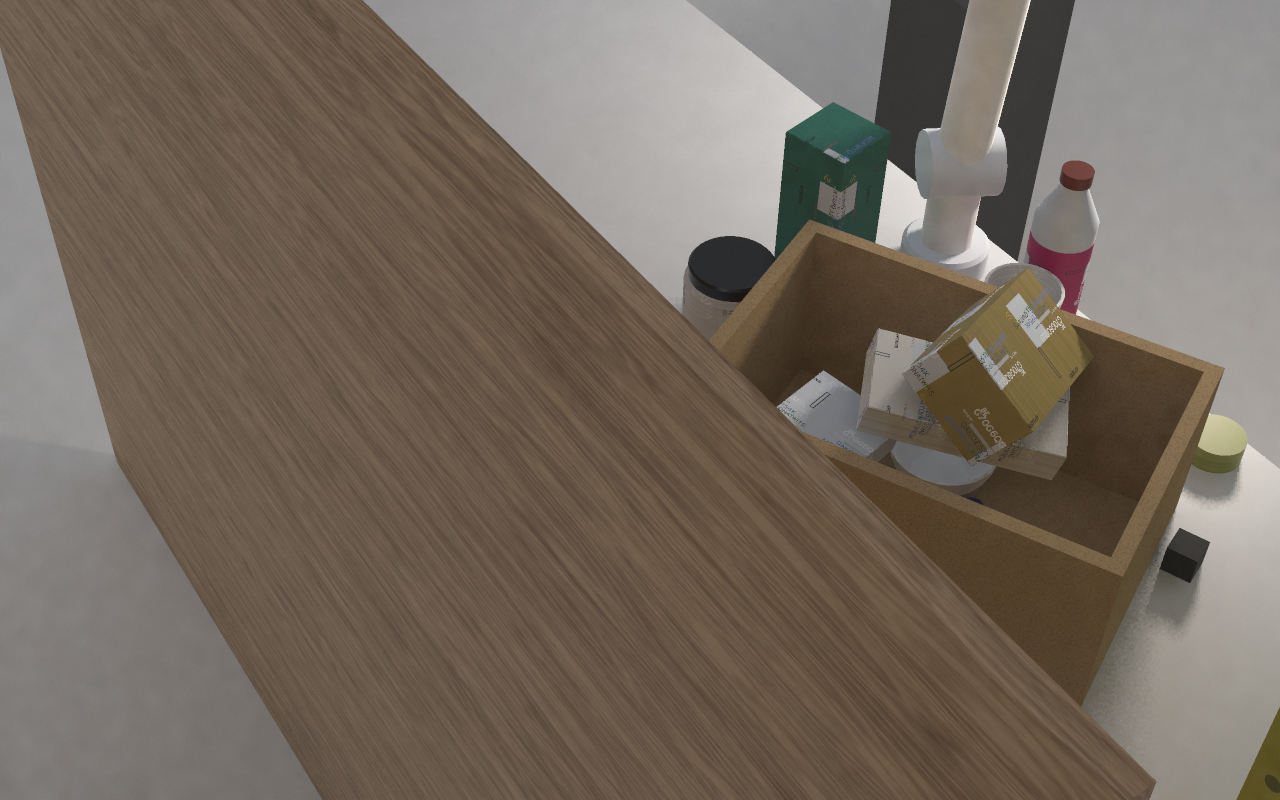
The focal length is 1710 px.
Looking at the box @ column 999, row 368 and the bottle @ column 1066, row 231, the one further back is the bottle.
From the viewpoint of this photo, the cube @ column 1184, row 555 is 145 cm away.
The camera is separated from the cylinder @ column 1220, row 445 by 155 cm.
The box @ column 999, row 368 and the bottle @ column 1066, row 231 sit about 31 cm from each other.
